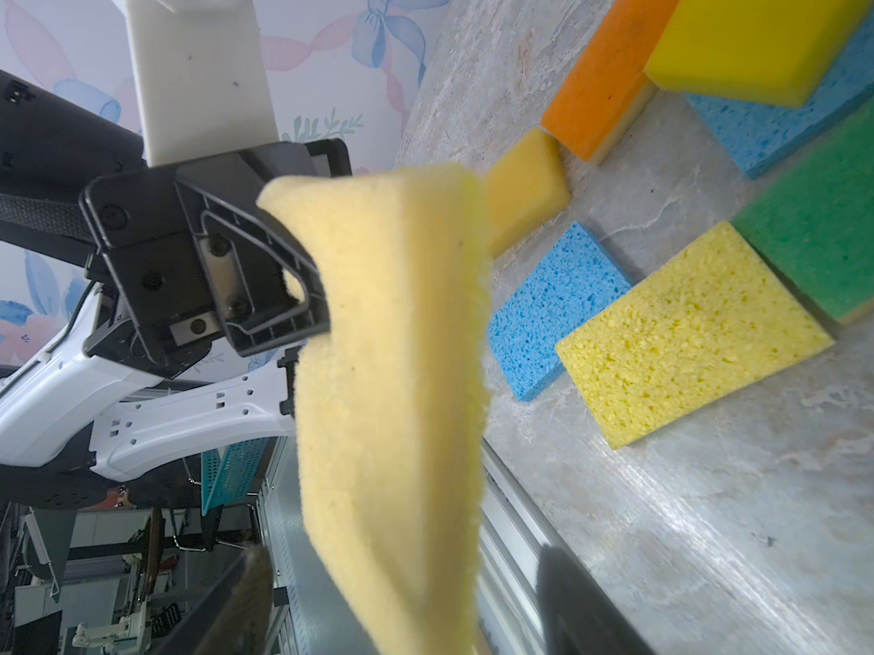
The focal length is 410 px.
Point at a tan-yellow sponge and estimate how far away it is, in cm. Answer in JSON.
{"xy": [709, 326], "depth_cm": 22.8}
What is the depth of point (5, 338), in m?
0.566
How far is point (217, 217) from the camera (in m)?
0.125
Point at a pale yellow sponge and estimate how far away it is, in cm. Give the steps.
Position in the image: (526, 186)
Edge pixels: (498, 161), (543, 223)
Span in the image = sqrt((543 - 498)**2 + (223 - 161)**2) = 77 px
Actual span ~ 7.1 cm
Distance = focal length * actual span / span in the image = 410 * 7.1 / 77 = 37.8 cm
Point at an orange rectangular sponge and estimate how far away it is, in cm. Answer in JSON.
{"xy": [603, 95], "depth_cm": 30.3}
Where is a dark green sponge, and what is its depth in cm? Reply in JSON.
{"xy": [868, 189], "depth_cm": 18.5}
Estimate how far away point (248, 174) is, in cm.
12.9
